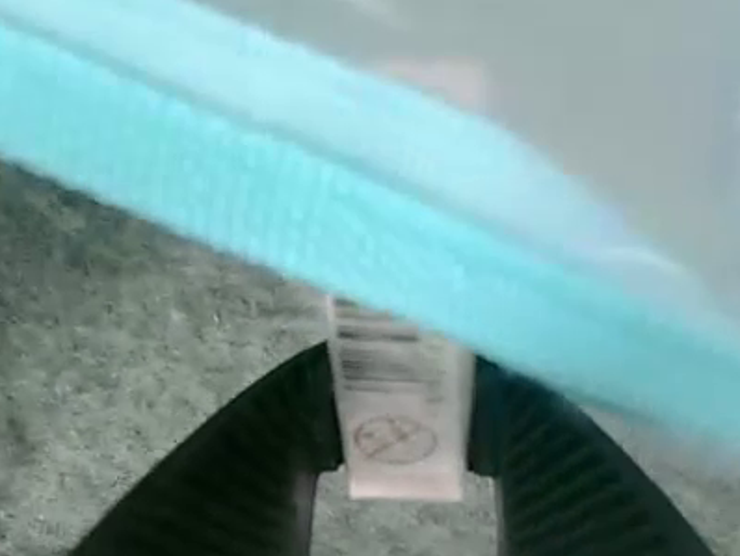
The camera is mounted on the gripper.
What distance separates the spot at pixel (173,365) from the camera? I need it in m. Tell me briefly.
Close to 0.228 m.

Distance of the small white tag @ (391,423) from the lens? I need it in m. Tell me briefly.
Depth: 0.115 m.

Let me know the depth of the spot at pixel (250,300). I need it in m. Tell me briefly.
The camera is 0.216 m from the spot at pixel (250,300).

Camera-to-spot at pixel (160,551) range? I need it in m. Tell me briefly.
The spot at pixel (160,551) sits about 0.087 m away.

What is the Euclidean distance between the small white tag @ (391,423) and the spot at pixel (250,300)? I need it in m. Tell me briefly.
Best guess: 0.106 m.

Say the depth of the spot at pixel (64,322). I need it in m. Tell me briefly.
About 0.226 m.

